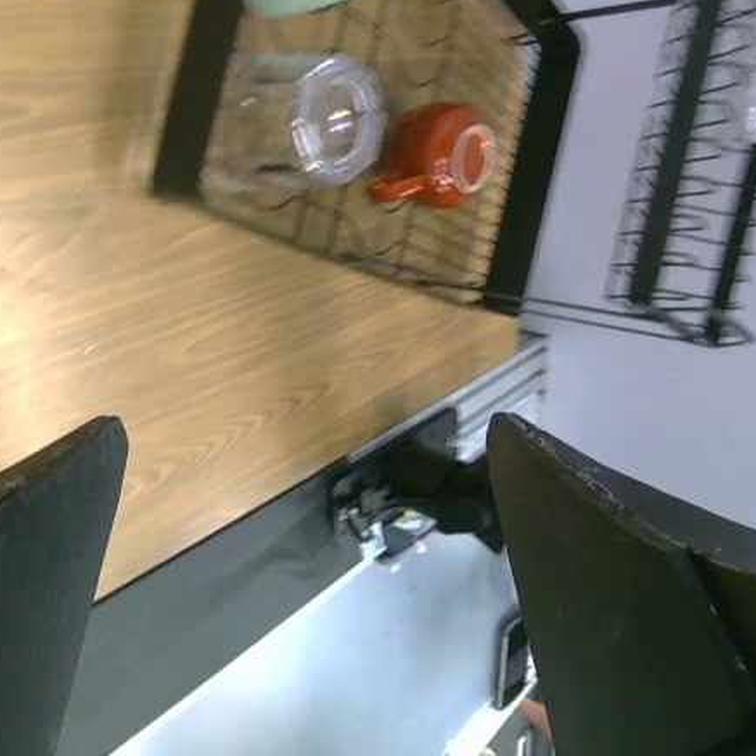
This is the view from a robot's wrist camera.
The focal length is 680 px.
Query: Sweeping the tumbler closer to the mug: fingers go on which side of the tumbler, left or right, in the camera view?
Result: left
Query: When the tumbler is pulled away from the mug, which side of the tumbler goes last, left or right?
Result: right
